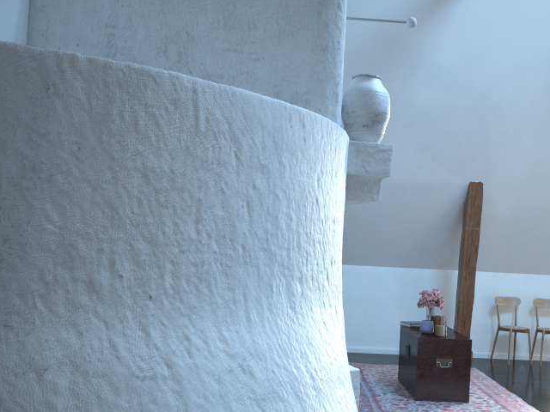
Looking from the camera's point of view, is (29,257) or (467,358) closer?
(29,257)

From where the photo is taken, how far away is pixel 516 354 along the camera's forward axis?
819 cm

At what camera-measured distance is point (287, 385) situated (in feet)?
6.63

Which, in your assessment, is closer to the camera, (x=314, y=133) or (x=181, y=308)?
(x=181, y=308)

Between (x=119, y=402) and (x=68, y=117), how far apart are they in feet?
2.11

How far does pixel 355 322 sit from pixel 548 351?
2175 millimetres

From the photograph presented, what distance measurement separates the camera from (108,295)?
70.2 inches

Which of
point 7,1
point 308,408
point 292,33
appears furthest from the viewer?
point 292,33

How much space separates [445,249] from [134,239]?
6598 mm

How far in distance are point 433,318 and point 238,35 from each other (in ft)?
12.6

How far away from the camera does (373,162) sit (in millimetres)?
2988

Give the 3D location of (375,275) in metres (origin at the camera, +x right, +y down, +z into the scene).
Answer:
(1.10, 0.76, 8.25)

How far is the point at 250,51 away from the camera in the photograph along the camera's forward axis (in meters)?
2.95

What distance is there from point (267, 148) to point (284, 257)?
0.32m

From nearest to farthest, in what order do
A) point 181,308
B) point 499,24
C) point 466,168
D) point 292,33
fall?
point 181,308
point 292,33
point 499,24
point 466,168

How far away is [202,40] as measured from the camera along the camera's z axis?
2951mm

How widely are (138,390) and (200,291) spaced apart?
31cm

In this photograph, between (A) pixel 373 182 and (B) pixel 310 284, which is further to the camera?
(A) pixel 373 182

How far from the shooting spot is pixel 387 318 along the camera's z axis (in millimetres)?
8224

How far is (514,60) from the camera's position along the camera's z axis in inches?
262

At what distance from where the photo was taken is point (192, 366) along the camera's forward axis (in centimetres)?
183

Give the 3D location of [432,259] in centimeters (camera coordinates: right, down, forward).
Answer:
(171, 58, 815)

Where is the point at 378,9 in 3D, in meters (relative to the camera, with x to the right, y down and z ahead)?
(0.88, -1.66, 6.45)
